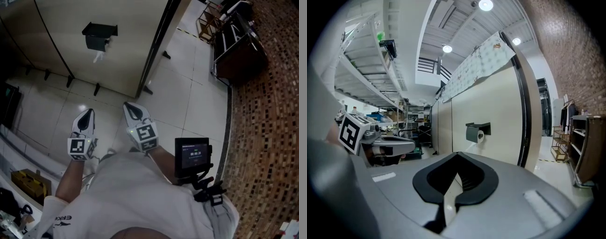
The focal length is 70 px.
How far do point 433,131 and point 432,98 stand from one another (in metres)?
2.072

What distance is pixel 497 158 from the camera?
419mm

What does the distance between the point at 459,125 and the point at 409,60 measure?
2.128 m

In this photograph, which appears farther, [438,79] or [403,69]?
[438,79]

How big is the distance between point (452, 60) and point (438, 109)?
4270mm

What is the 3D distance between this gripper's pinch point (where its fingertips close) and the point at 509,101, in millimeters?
448

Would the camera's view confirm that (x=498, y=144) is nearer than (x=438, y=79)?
Yes

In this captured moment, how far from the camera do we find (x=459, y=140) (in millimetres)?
870

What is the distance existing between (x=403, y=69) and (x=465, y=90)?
7.770 feet

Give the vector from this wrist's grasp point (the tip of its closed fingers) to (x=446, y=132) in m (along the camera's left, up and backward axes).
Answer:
(0.175, -0.226, -1.177)

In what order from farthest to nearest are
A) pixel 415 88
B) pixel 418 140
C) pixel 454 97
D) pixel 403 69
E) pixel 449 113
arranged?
pixel 415 88 > pixel 418 140 > pixel 403 69 > pixel 449 113 > pixel 454 97

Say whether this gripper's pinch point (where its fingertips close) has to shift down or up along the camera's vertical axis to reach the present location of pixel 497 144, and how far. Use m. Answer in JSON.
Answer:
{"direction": "down", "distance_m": 0.133}

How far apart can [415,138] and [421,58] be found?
3.935m

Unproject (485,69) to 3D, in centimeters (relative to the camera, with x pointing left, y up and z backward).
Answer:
(-24.0, 40.3, -49.3)

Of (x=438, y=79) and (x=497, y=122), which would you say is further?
(x=438, y=79)

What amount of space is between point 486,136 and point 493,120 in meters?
0.131

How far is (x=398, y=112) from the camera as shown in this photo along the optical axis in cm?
196.2

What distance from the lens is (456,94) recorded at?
945mm

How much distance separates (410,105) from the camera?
10.821 feet

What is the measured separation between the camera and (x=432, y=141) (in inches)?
102.34

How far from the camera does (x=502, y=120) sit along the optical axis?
415mm

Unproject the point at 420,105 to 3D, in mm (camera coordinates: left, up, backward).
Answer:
(1878, 633, -3421)

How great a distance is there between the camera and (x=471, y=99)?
0.689 meters

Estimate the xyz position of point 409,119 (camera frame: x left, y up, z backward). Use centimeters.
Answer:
(245.0, -12.4, -326.3)

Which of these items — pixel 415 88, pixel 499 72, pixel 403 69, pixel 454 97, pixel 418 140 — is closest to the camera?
pixel 499 72

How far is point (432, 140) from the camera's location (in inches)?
105.68

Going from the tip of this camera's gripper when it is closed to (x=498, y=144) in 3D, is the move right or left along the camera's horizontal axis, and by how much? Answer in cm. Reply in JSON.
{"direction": "right", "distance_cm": 29.6}
